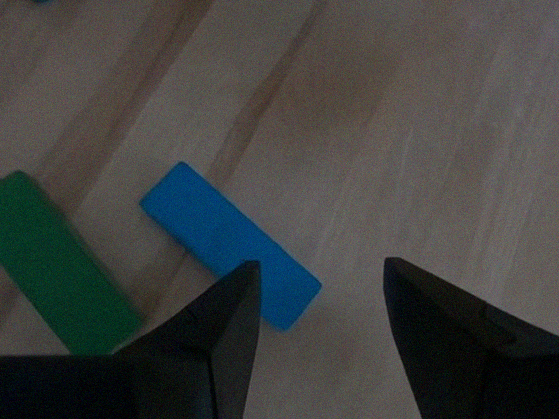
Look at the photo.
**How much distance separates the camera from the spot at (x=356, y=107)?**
Approx. 18.2 cm

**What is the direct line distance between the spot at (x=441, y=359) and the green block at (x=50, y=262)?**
Approx. 12.7 cm

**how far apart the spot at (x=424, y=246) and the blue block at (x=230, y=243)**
Approx. 9.2 cm

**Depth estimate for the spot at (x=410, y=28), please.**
Approx. 19.7 cm

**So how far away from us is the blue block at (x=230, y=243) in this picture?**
Approx. 14.4 cm

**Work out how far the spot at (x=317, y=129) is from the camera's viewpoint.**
Approx. 17.6 cm

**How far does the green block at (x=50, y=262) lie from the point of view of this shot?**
Approx. 13.2 cm

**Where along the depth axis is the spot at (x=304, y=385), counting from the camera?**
Approx. 15.3 cm

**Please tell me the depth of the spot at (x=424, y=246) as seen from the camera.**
Approx. 17.5 cm

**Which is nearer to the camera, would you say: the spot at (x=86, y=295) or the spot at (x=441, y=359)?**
The spot at (x=441, y=359)

